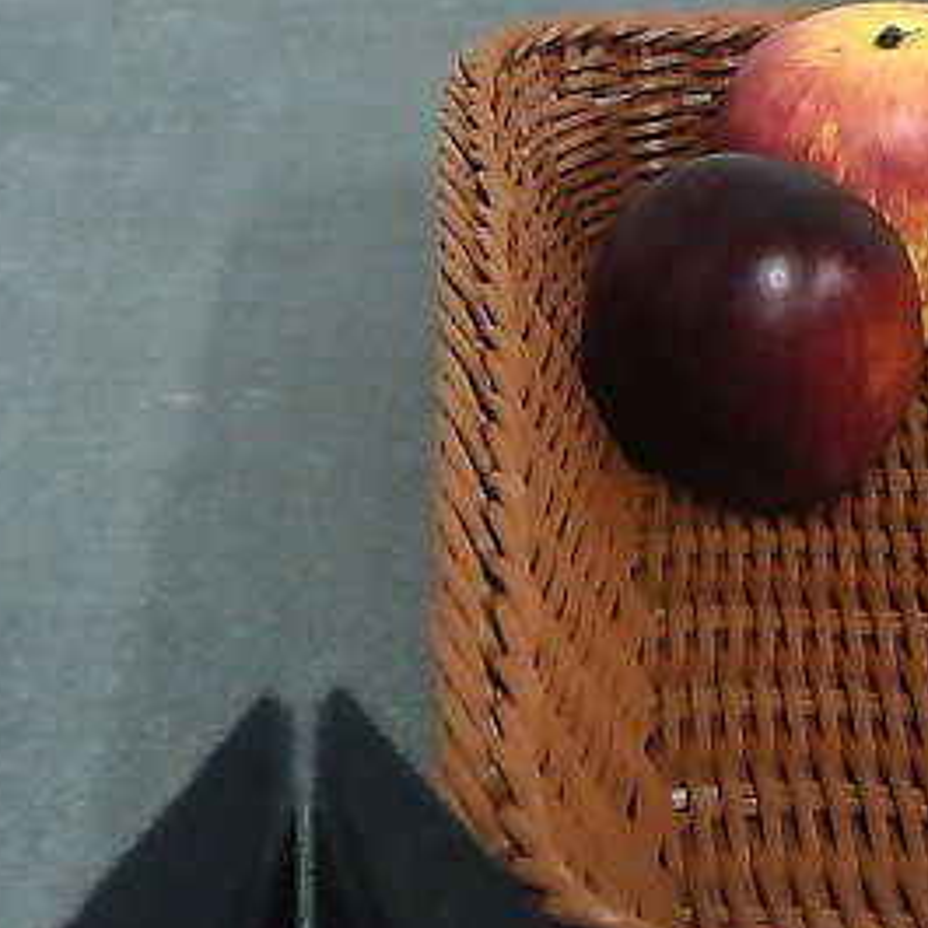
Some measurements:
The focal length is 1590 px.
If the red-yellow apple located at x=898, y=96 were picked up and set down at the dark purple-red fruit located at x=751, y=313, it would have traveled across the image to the left.
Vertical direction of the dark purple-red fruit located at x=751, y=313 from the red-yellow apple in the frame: down
